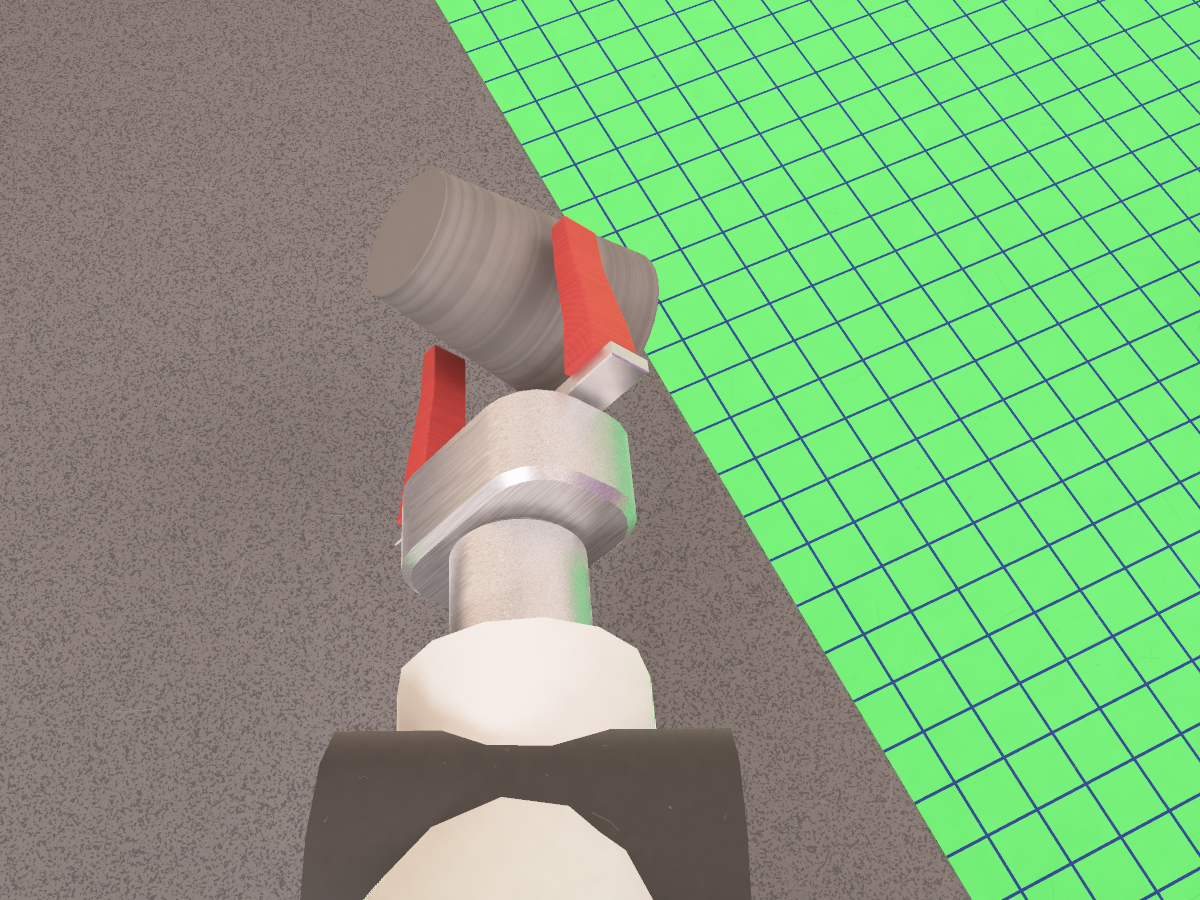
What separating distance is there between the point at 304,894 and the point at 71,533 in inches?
13.24

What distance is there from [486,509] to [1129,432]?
1.105 m

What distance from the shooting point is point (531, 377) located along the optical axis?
531 mm

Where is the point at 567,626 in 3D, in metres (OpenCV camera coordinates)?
(-0.009, 0.049, 0.399)

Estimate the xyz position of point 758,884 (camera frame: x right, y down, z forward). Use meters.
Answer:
(0.061, 0.168, 0.552)

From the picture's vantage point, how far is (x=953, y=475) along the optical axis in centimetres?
137.2

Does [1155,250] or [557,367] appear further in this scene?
[1155,250]

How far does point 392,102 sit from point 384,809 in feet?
1.571

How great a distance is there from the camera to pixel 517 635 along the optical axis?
0.394 m

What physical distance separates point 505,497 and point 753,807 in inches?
8.04

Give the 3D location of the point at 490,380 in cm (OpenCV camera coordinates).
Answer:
(-5.1, -3.2, 66.1)

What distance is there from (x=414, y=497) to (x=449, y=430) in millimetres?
66

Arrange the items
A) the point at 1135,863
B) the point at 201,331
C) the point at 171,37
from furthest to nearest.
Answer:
the point at 1135,863 > the point at 171,37 > the point at 201,331

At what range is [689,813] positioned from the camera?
348mm

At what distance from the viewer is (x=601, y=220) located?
1.517 metres

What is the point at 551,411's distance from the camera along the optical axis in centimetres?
44.4

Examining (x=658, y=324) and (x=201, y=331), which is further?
(x=658, y=324)

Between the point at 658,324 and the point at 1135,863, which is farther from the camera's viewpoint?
the point at 658,324

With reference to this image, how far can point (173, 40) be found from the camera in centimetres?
76.2

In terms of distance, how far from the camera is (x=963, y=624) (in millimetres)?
1299

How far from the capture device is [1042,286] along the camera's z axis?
1477 millimetres

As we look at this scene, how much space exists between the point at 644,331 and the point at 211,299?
0.255m

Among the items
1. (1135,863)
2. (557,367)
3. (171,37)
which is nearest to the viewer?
(557,367)
